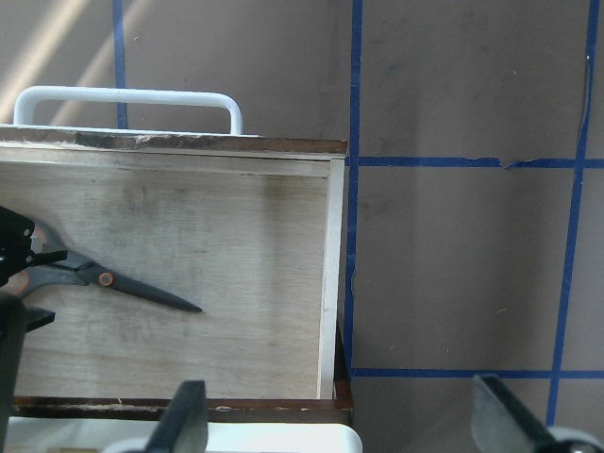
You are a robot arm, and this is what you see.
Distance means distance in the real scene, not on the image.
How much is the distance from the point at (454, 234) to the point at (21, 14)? They're about 0.502 m apart.
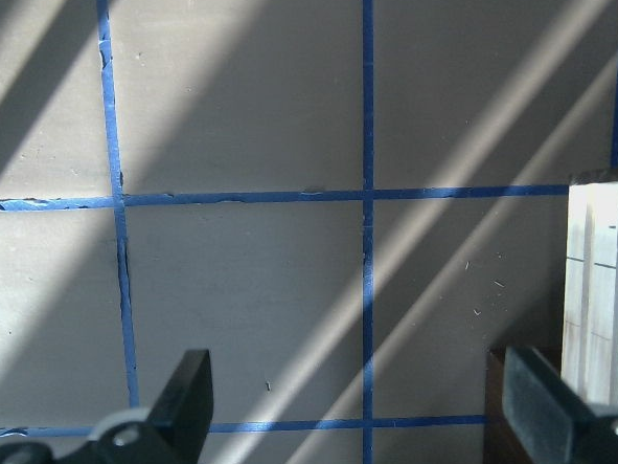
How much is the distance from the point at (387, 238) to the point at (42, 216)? They're about 0.329 m apart.
